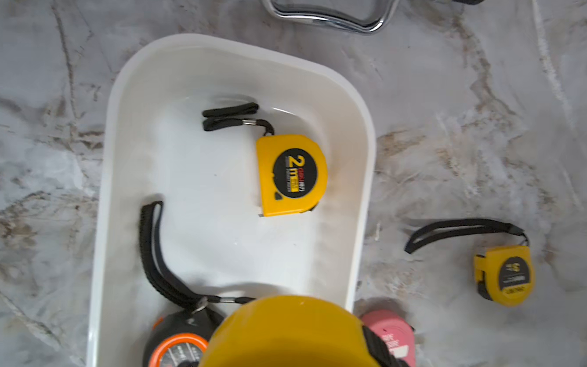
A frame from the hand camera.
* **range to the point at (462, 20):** 289 millimeters.
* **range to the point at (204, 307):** 225 millimeters.
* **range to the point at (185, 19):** 234 millimeters.
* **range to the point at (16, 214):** 212 millimeters.
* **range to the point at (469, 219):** 298 millimeters.
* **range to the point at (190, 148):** 236 millimeters.
